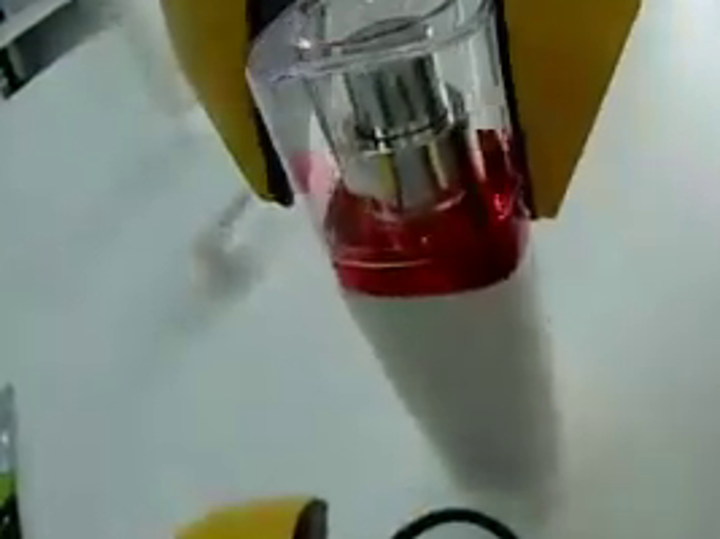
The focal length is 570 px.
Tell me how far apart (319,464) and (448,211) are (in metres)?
0.154

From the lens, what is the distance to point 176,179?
1.350 ft

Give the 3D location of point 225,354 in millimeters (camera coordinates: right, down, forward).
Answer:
(-67, 41, 273)

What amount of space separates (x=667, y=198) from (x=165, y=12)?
0.801ft

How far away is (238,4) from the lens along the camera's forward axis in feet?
0.288

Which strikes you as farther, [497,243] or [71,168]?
[71,168]

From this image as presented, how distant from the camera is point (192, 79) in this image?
0.099 metres

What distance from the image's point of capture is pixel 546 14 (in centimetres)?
7.0

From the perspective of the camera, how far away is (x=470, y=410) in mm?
133

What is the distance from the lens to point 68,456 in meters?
0.264

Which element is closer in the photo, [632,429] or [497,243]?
[497,243]

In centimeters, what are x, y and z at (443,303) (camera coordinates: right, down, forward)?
(1.5, 0.6, 10.5)

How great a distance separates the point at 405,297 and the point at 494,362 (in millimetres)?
29

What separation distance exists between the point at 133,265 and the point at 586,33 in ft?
1.106

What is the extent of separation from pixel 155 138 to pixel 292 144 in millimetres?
437

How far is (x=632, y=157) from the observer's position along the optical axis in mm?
275

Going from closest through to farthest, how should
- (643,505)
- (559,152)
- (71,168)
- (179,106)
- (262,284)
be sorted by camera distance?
(559,152), (643,505), (262,284), (179,106), (71,168)

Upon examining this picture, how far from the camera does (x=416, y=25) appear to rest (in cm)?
8.0

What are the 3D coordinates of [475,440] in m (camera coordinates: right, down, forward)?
(0.030, 0.046, 0.147)

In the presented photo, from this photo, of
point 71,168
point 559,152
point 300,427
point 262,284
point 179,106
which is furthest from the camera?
point 71,168

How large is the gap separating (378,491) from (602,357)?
101 millimetres

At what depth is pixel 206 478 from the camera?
229mm

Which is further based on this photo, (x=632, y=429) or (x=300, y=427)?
(x=300, y=427)
